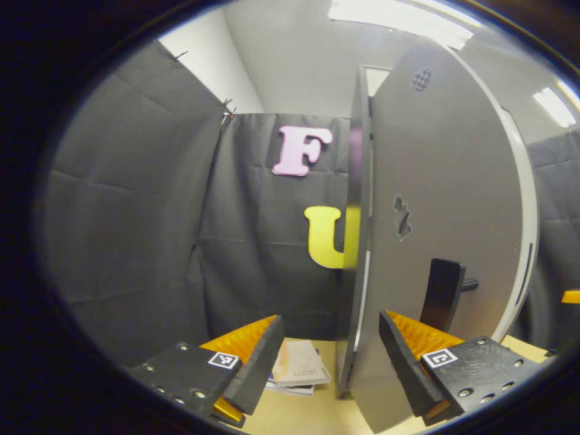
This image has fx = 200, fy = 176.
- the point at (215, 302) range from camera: 83.8 cm
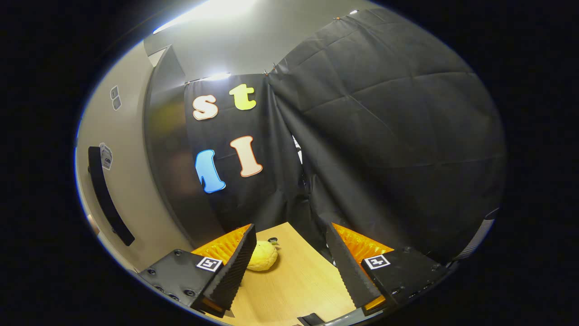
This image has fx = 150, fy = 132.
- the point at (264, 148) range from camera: 105.8 cm
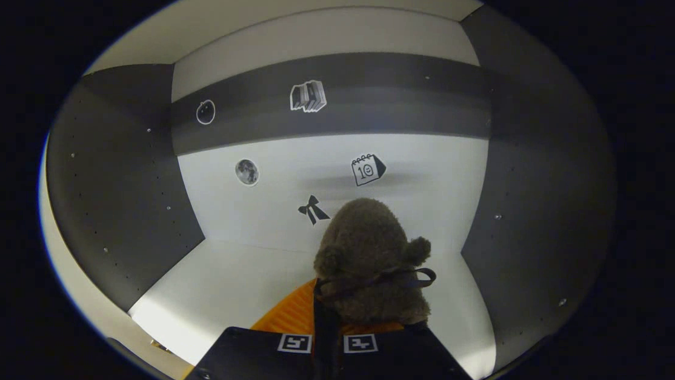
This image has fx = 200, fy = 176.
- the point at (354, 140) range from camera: 22.5 cm
